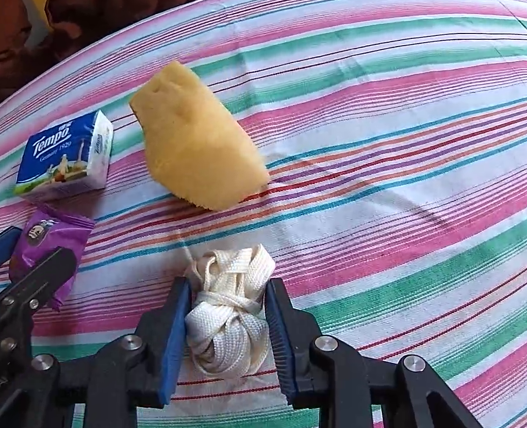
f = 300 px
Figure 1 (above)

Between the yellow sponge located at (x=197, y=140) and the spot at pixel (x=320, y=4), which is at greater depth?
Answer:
The spot at pixel (x=320, y=4) is deeper.
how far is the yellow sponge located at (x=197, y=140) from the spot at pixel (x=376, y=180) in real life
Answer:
Just about 9.7cm.
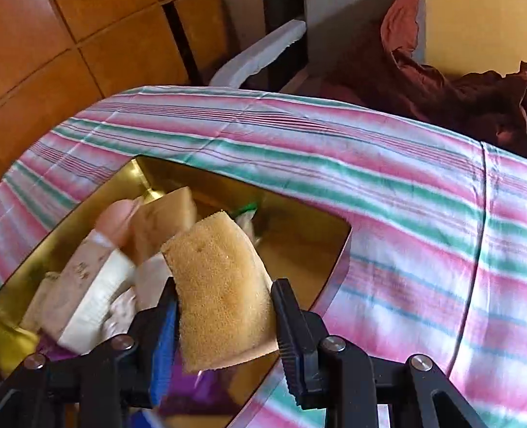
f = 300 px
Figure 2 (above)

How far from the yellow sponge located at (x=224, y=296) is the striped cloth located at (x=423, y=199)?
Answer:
They're about 24.7cm apart.
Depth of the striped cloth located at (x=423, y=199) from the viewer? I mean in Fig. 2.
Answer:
The depth is 26.8cm.
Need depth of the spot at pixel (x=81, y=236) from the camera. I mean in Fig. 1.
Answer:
Depth: 14.7cm.
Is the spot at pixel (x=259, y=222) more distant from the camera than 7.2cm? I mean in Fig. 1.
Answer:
yes
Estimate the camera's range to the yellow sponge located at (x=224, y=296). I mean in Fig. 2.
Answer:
Its depth is about 9.8cm.
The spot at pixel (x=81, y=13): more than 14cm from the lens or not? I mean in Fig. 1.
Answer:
yes
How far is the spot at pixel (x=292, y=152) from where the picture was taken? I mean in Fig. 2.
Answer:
Somewhere near 35.1cm.
